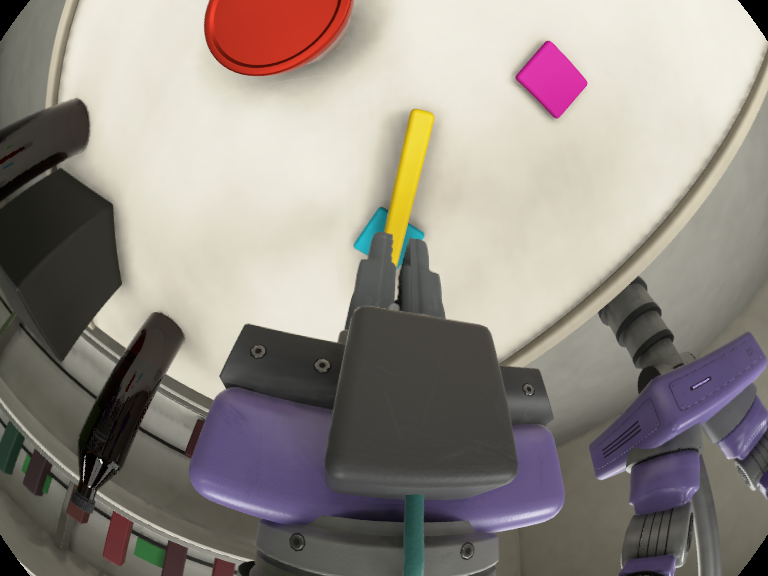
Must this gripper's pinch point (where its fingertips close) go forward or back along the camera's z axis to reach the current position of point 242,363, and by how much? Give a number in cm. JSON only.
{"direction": "back", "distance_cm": 9.4}

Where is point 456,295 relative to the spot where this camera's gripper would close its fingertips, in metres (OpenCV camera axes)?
(0.067, 0.026, 0.115)

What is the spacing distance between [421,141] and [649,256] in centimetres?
27.7

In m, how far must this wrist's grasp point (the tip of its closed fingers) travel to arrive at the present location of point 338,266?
0.114

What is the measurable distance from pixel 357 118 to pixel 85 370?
93.22 inches

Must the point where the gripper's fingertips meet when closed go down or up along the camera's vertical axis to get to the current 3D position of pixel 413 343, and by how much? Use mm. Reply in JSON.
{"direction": "down", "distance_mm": 29}

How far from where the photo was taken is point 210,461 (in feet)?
0.136

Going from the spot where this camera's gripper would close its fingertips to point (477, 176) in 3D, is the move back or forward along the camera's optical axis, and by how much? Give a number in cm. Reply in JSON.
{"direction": "forward", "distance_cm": 3.7}

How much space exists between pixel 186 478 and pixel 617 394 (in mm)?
3837

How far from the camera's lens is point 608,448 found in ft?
1.110

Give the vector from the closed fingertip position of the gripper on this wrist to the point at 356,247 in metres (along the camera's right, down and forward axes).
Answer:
(-0.031, -0.017, 0.078)

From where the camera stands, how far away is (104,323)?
1.289 feet

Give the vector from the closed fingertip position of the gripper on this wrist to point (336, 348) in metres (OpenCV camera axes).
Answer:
(-0.020, 0.035, -0.084)

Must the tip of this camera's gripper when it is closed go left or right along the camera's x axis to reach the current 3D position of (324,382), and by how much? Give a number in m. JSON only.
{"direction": "left", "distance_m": 0.022}

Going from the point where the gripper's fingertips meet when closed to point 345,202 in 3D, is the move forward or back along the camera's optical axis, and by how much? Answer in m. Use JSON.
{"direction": "forward", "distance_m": 0.060}

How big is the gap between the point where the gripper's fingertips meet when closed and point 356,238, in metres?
0.091

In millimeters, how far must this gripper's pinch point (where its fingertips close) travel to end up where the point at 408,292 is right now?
49

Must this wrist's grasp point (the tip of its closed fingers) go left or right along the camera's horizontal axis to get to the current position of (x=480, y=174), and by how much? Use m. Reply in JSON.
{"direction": "right", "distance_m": 0.068}

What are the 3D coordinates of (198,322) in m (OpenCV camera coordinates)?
(-0.271, 0.050, 0.336)

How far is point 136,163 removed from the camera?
0.608ft
